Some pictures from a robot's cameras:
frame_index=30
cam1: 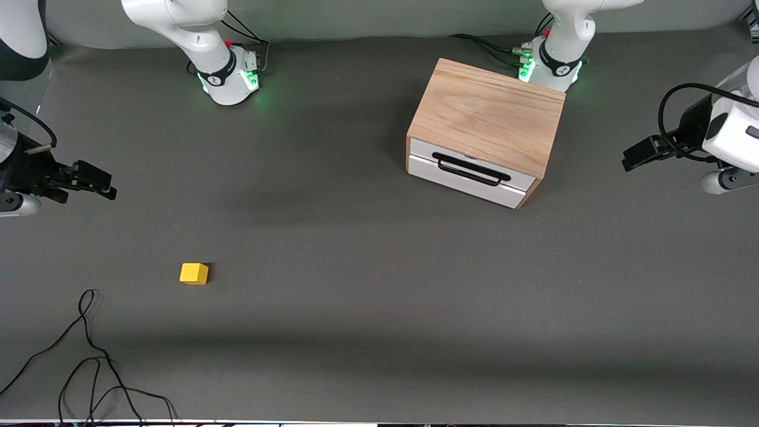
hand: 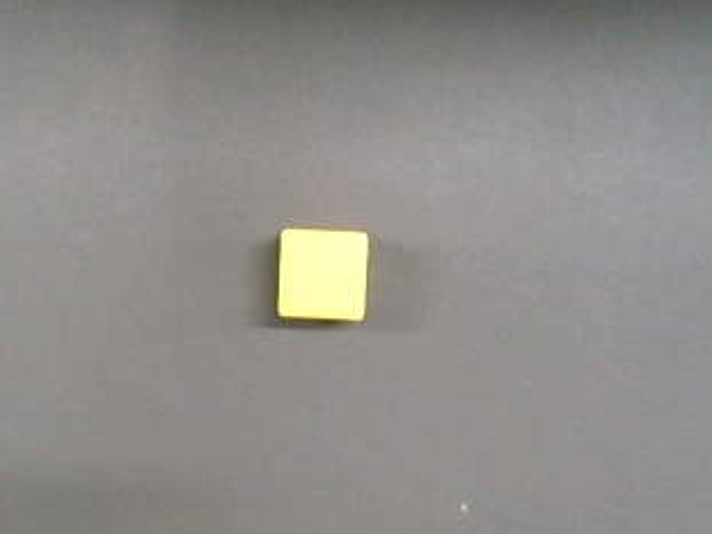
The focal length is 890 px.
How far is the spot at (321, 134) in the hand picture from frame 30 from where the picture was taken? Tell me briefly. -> Around 0.563 metres.
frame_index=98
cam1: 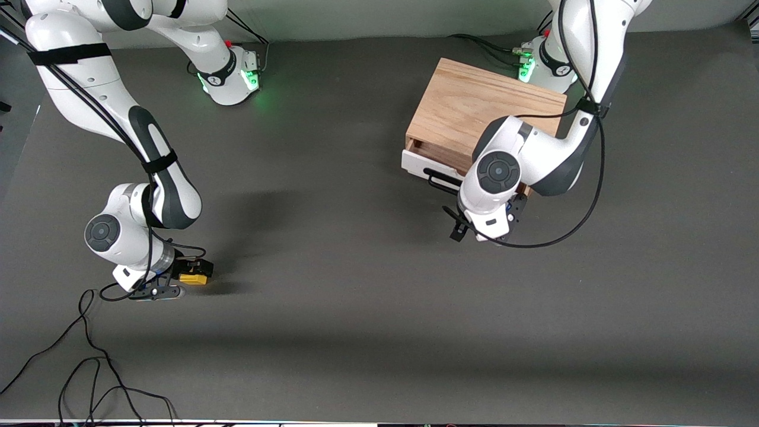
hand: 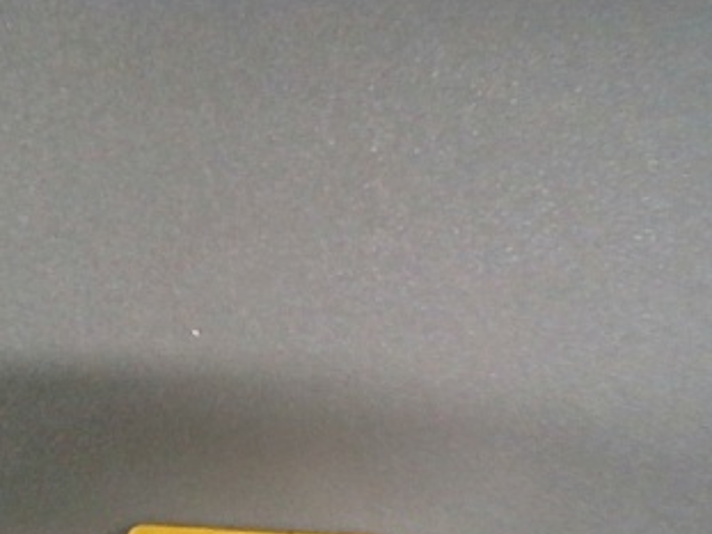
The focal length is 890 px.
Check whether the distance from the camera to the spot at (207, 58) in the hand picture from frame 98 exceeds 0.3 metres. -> no
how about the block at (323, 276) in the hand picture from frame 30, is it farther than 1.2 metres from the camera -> no
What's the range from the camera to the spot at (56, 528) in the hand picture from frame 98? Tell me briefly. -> Around 0.160 metres.
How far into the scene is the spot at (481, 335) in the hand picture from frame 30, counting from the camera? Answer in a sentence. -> The depth is 0.572 metres.
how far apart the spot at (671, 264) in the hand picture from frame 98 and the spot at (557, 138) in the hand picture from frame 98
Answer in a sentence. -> My estimate is 0.032 metres.
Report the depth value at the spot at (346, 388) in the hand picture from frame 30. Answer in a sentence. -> It's about 0.568 metres away.
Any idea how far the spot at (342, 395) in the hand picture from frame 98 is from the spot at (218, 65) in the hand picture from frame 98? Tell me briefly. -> Somewhere around 0.064 metres.
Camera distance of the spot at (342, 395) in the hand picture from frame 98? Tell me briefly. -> Maybe 0.166 metres.
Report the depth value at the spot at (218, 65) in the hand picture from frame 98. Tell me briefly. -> About 0.163 metres.
